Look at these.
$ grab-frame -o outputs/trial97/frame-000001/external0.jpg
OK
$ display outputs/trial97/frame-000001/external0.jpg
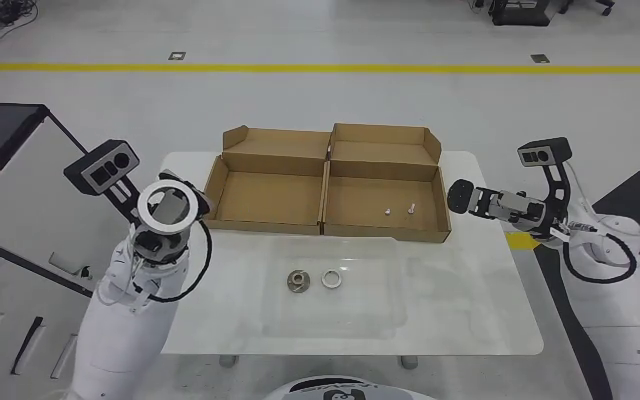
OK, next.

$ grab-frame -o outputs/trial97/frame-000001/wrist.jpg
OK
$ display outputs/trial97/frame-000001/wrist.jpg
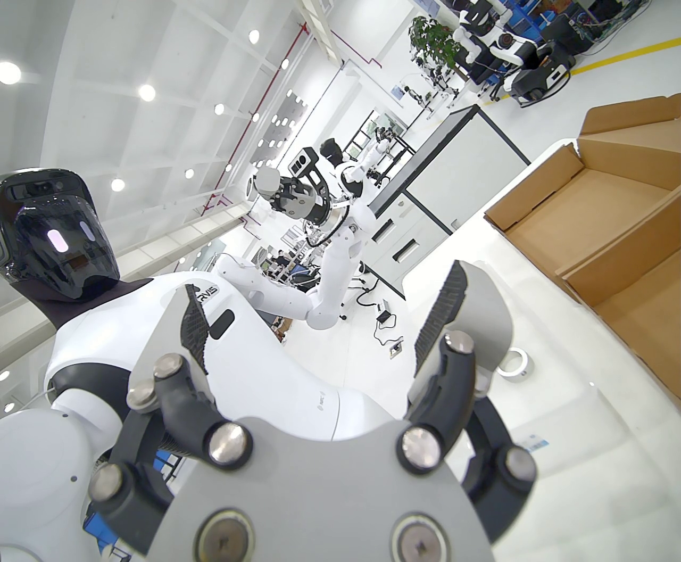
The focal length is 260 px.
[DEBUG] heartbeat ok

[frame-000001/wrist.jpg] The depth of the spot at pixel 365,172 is one hundred eighty-six centimetres.
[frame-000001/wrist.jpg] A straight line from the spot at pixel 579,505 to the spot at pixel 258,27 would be five hundred eighty-eight centimetres long.
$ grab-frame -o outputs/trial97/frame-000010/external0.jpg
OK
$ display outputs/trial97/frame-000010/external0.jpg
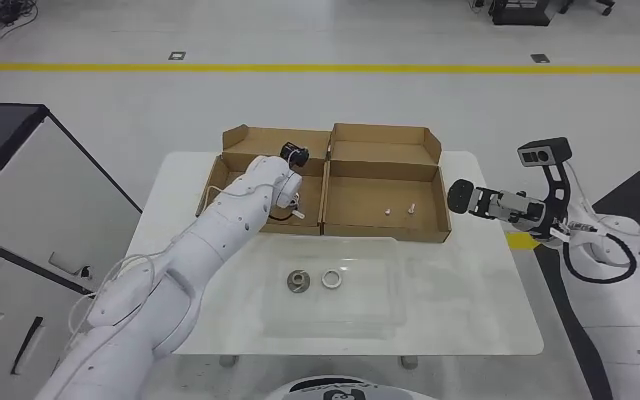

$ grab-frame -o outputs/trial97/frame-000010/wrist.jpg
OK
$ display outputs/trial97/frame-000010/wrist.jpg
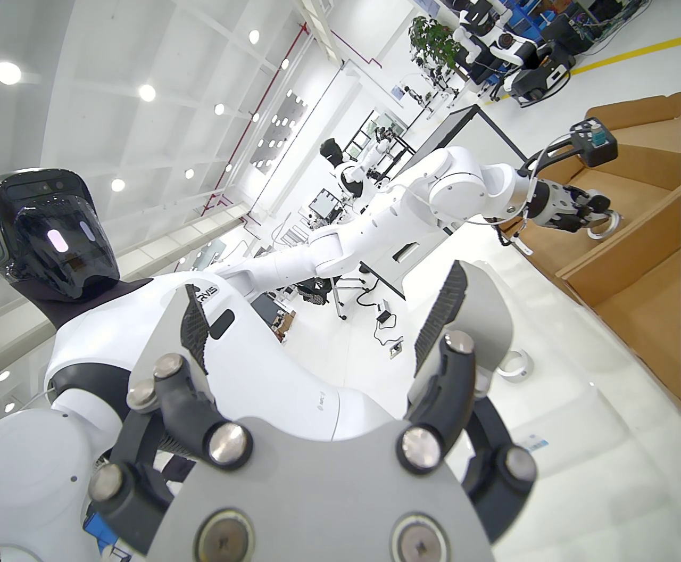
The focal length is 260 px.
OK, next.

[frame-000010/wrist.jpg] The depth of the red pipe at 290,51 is five hundred five centimetres.
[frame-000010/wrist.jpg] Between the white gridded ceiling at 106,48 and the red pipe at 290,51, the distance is three hundred sixty-one centimetres.
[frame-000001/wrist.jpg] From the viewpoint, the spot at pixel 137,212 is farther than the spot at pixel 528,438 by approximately four hundred eighteen centimetres.
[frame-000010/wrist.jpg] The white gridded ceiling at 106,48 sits two hundred fifty-eight centimetres from the camera.
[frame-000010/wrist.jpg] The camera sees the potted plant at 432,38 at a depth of three hundred twenty-five centimetres.
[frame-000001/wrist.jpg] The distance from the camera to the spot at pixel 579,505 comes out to twenty-one centimetres.
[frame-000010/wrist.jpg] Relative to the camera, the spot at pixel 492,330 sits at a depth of eight centimetres.
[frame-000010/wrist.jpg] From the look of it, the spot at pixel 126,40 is two hundred seventy centimetres from the camera.
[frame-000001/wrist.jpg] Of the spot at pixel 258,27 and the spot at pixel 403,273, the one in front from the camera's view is the spot at pixel 403,273.
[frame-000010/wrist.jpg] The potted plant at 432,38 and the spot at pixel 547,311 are four hundred forty-four centimetres apart.
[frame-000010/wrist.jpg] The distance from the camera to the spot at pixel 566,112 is two hundred one centimetres.
